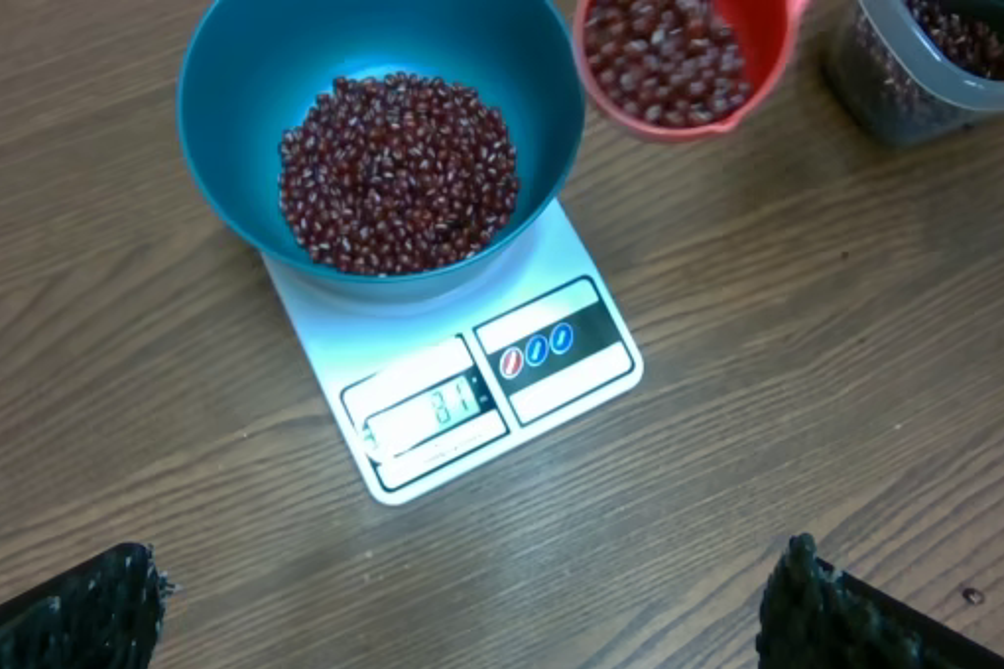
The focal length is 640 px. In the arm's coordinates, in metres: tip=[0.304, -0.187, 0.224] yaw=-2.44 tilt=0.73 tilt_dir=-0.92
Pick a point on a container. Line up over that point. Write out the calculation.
Container: at (914, 97)
Spot straight below the gripper: (448, 548)
Gap right in the picture ≈ 0.236 m
Gap up in the picture ≈ 0.226 m
Picture right, in the arm's axes = (cos(yaw), sin(yaw)) = (cos(-2.44), sin(-2.44)) = (-0.764, -0.645)
Picture up, in the arm's axes = (-sin(yaw), cos(yaw)) = (0.645, -0.764)
Move = gap right · picture right + gap up · picture up = 0.236 · (-0.764, -0.645) + 0.226 · (0.645, -0.764) = (-0.035, -0.325) m
Target = tip + move = (0.304, -0.187) + (-0.035, -0.325) = (0.269, -0.512) m
Distance to move = √((-0.035)² + (-0.325)²) = 0.327 m
Lined up already (within 0.02 m)? 0.327 ≥ 0.02, so no
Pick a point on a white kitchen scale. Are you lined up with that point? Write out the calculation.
White kitchen scale: at (459, 372)
Spot straight below the gripper: (448, 548)
Gap right in the picture ≈ 0.003 m
Gap up in the picture ≈ 0.084 m
Picture right, in the arm's axes = (cos(yaw), sin(yaw)) = (cos(-2.44), sin(-2.44)) = (-0.764, -0.645)
Picture up, in the arm's axes = (-sin(yaw), cos(yaw)) = (0.645, -0.764)
Move = gap right · picture right + gap up · picture up = 0.003 · (-0.764, -0.645) + 0.084 · (0.645, -0.764) = (0.052, -0.066) m
Target = tip + move = (0.304, -0.187) + (0.052, -0.066) = (0.356, -0.253) m
Distance to move = √(0.052² + (-0.066)²) = 0.084 m
Lined up (within 0.02 m)? 0.084 ≥ 0.02, so no
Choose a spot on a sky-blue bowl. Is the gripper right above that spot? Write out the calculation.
Sky-blue bowl: at (270, 50)
Spot straight below the gripper: (448, 548)
Gap right in the picture ≈ -0.090 m
Gap up in the picture ≈ 0.225 m
Picture right, in the arm's axes = (cos(yaw), sin(yaw)) = (cos(-2.44), sin(-2.44)) = (-0.764, -0.645)
Picture up, in the arm's axes = (-sin(yaw), cos(yaw)) = (0.645, -0.764)
Move = gap right · picture right + gap up · picture up = -0.090 · (-0.764, -0.645) + 0.225 · (0.645, -0.764) = (0.214, -0.114) m
Target = tip + move = (0.304, -0.187) + (0.214, -0.114) = (0.518, -0.301) m
Distance to move = √(0.214² + (-0.114)²) = 0.242 m
Lined up (within 0.02 m)? 0.242 ≥ 0.02, so no
